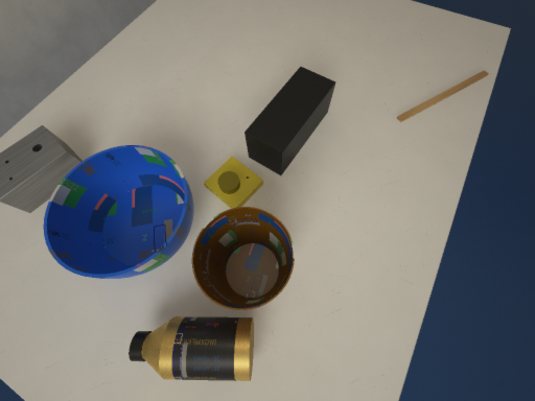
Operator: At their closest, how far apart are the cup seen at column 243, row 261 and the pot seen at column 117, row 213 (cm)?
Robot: 4.1
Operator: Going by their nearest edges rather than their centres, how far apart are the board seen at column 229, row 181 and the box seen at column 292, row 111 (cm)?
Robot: 2.0
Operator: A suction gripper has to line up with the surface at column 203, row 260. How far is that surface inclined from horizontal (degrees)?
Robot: 84
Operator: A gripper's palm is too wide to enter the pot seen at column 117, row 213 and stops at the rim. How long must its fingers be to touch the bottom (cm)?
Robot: 7.3
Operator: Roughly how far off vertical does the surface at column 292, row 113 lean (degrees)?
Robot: 90
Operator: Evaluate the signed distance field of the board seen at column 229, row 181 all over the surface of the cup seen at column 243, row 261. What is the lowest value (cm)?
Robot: 4.8
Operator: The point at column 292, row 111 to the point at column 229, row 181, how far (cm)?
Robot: 13.5
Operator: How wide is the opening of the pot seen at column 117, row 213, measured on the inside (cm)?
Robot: 16.2
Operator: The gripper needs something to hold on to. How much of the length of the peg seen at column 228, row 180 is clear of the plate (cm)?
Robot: 1.3
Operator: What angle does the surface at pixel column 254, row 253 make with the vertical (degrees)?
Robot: 90
